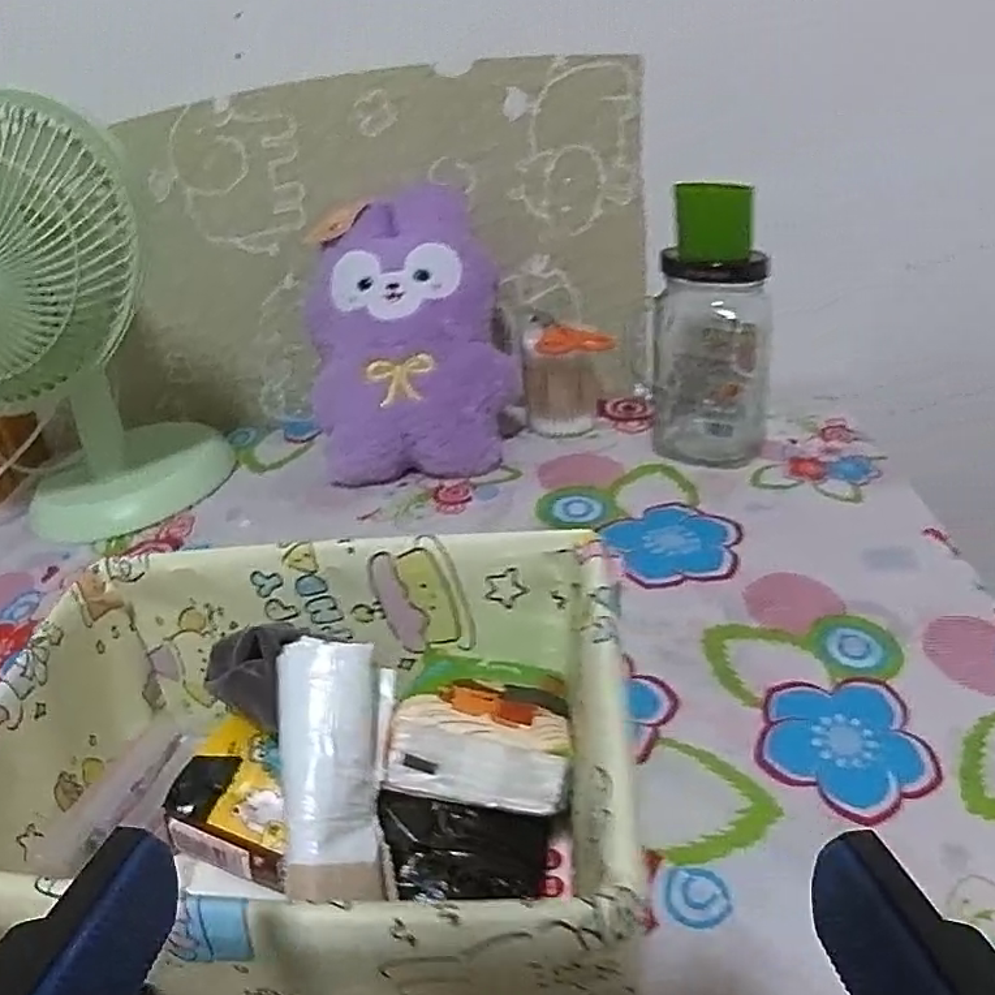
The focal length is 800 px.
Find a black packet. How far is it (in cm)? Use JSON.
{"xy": [455, 841], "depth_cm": 22.5}
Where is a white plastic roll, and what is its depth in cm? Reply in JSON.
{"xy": [324, 750], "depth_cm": 21.5}
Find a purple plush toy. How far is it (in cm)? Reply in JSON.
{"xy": [403, 334], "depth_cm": 50.2}
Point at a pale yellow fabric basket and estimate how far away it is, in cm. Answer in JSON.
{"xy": [396, 972], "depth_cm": 16.1}
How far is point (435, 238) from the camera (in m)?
0.520
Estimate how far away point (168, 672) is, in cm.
30.7
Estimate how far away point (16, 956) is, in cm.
7.5
